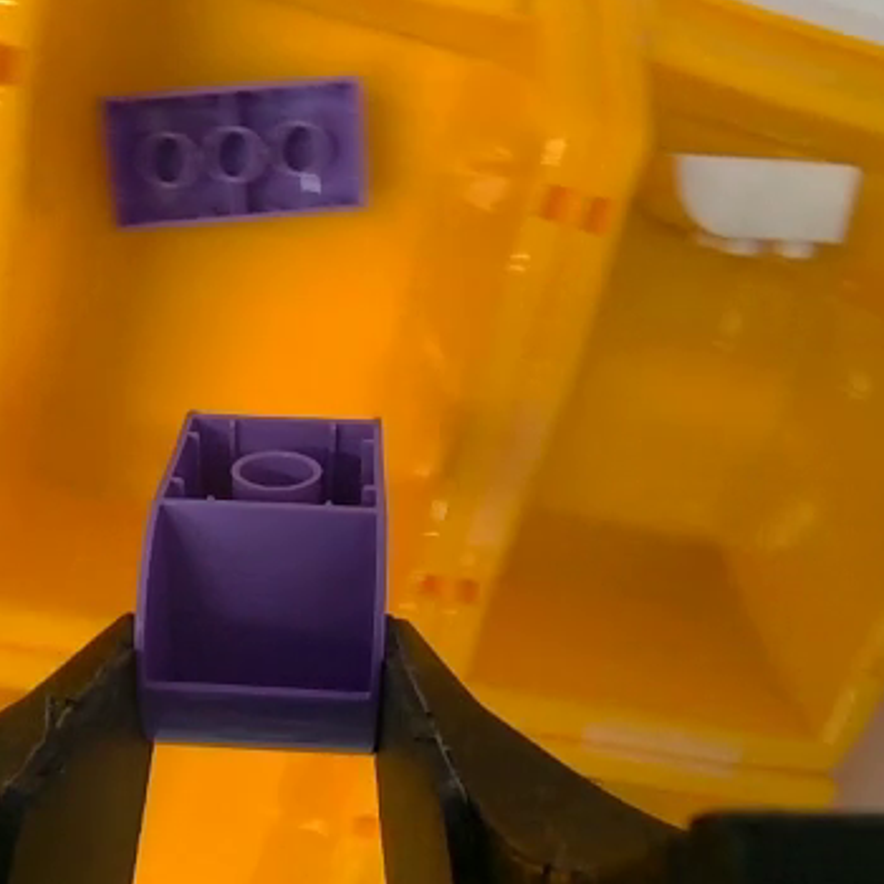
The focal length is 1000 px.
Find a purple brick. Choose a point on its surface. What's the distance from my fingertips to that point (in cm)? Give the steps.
Where the fingertips would meet: pixel (261, 639), depth ≈ 14.9 cm
Purple brick: pixel (236, 152), depth ≈ 24.4 cm
Ahead = object depth - fingertip depth = 24.4 - 14.9 = 9.5 cm
Right of the fingertips ≈ -1.0 cm
Down from the fingertips ≈ -10.8 cm
Total distance = sqrt(ahead^2 + right^2 + down^2) = sqrt(9.5^2 + (-1.0)^2 + (-10.8)^2) = 14.4 cm
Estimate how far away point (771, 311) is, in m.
0.288
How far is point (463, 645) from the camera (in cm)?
23.7
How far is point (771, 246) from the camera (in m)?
0.256
